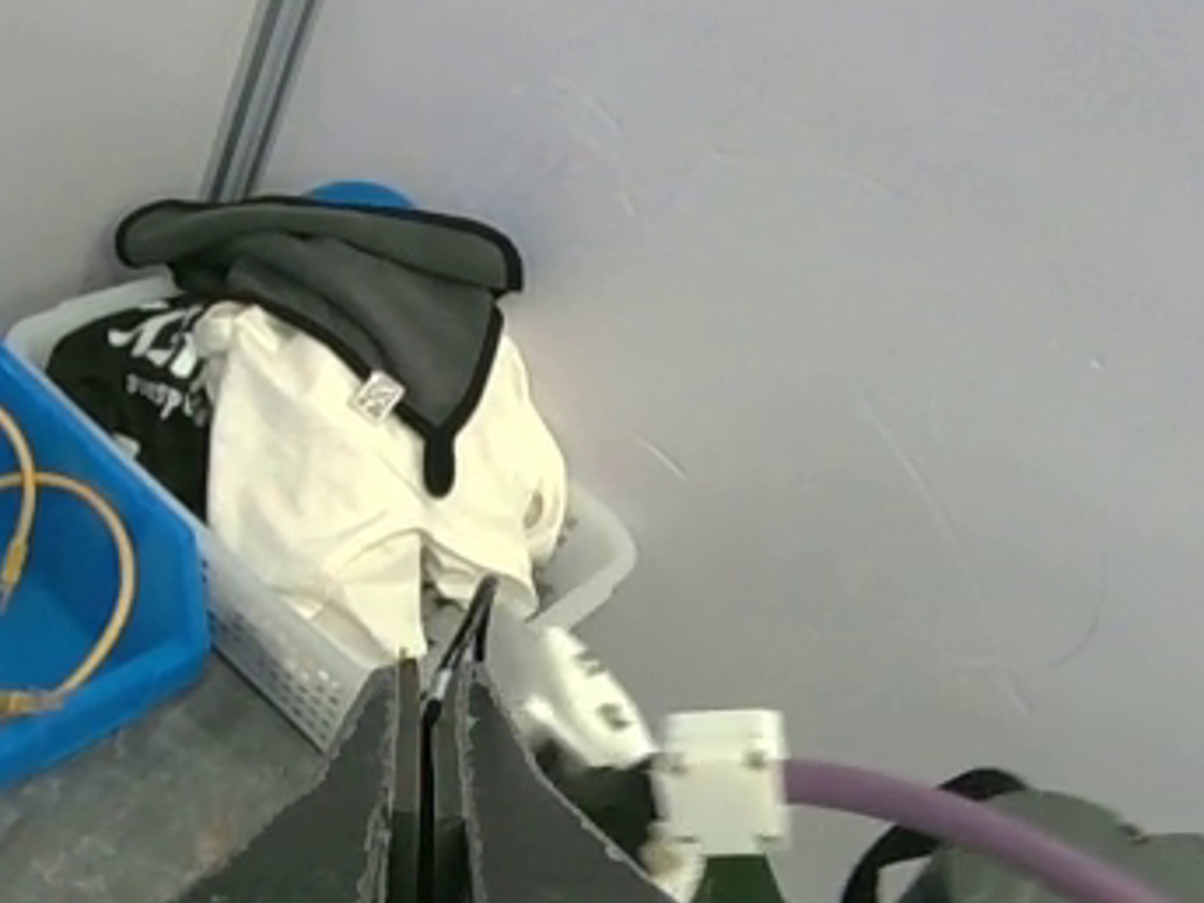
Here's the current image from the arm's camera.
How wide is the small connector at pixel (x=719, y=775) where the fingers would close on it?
2.2 cm.
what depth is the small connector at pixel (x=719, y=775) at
23.2 cm.
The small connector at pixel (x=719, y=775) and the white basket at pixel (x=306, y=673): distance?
54.9 cm.
